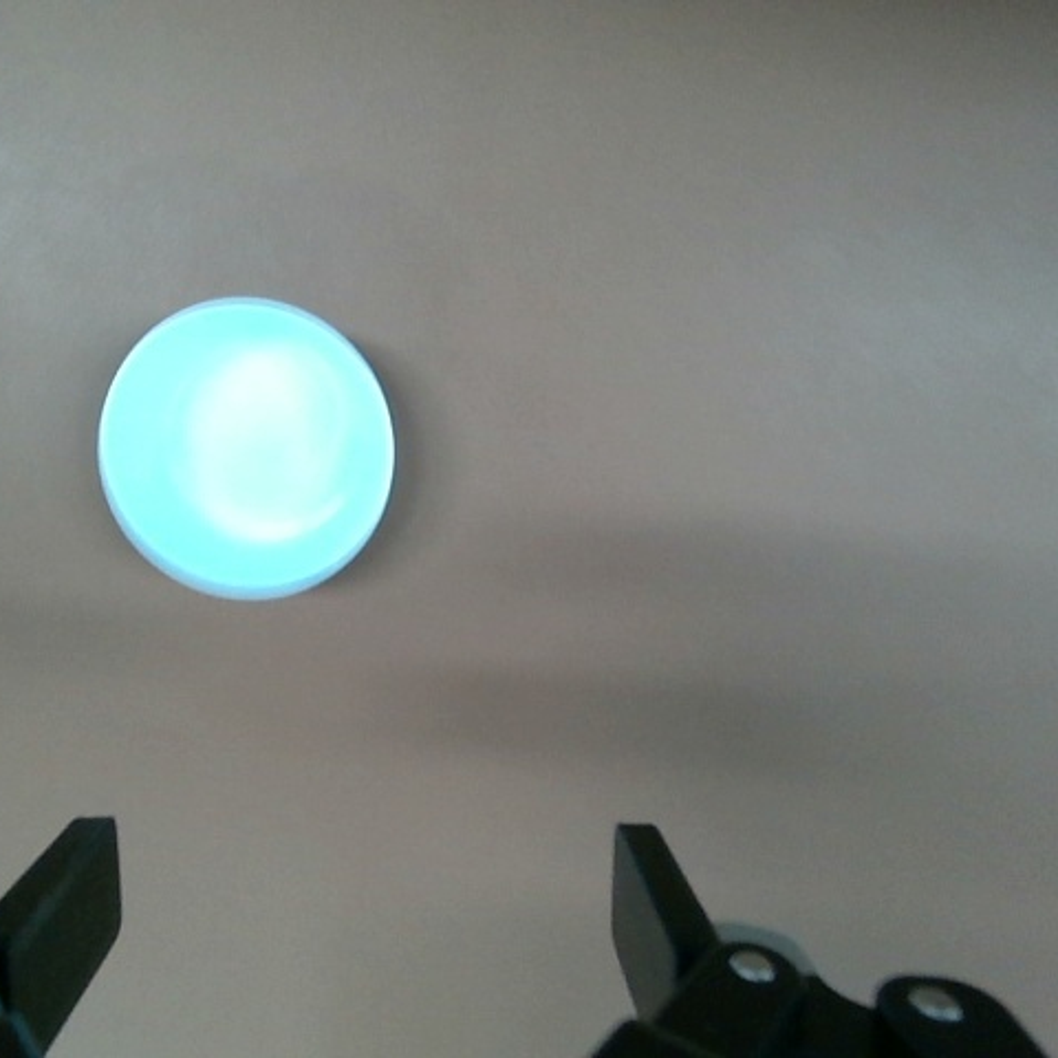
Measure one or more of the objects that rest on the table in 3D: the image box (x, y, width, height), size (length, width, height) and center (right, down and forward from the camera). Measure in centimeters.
light blue round disc: [99, 298, 296, 302], [12.2, 11.8, 3.6], [-11.9, -3.5, 36.2] cm

